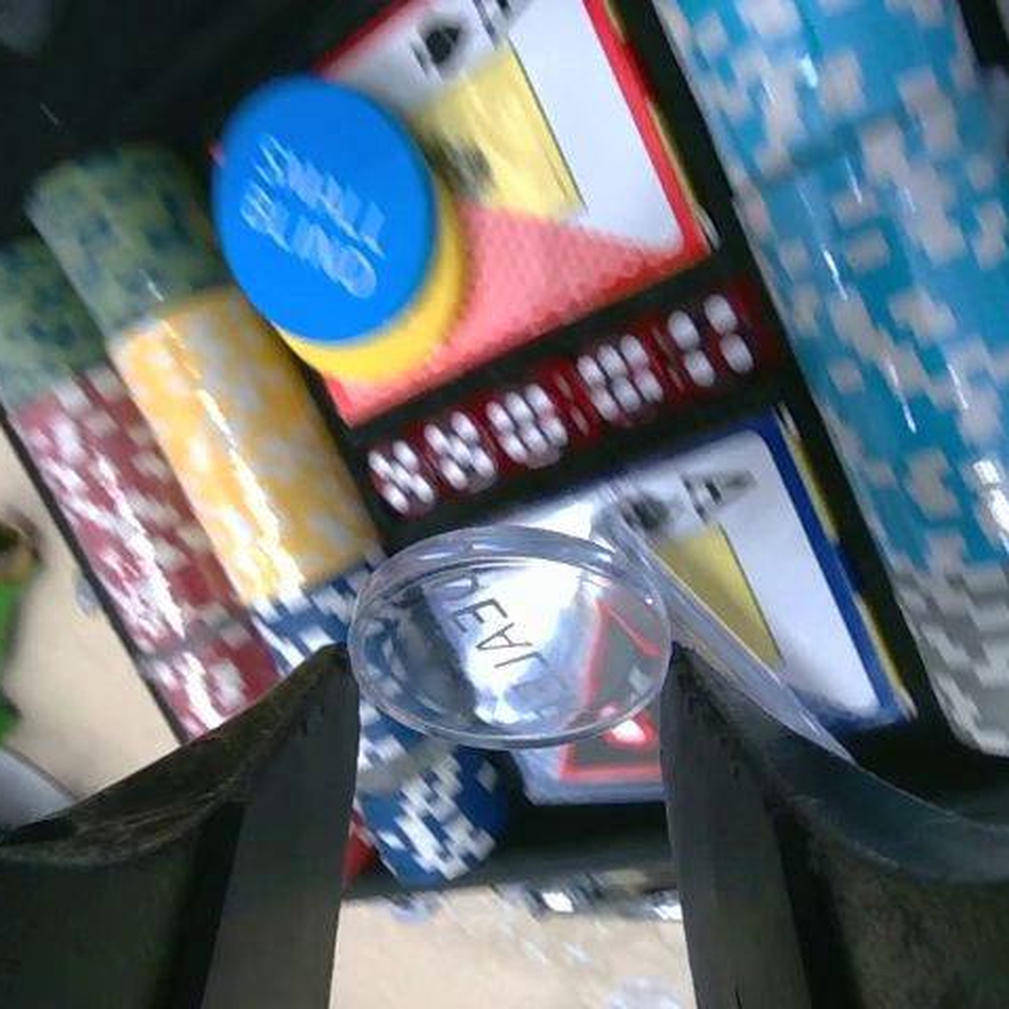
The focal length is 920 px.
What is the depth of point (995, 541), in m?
0.139
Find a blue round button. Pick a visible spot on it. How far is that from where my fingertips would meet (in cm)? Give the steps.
Where the fingertips would meet: at (513, 679), depth: about 14.8 cm
Blue round button: at (326, 211), depth: about 17.6 cm
Ahead = object depth - fingertip depth = 17.6 - 14.8 = 2.8 cm
Right of the fingertips: about -3.7 cm
Down from the fingertips: about -8.5 cm
Straight-line distance = sqrt(ahead^2 + right^2 + down^2) = sqrt(2.8^2 + (-3.7)^2 + (-8.5)^2) = 9.7 cm
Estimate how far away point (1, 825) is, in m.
0.367
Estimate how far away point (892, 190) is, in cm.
12.9
